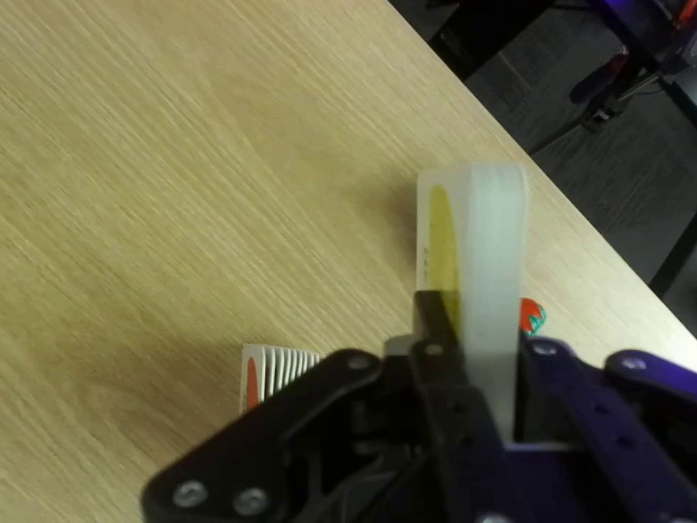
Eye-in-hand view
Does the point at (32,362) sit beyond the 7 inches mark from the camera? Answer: Yes
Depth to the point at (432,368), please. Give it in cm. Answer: 11.7 centimetres.
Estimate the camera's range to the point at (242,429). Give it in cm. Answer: Somewhere near 9.8 centimetres.
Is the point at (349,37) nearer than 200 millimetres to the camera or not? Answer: No
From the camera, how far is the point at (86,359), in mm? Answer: Estimated at 321 millimetres.
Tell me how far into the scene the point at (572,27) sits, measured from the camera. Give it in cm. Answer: I'd say 144.1 centimetres.
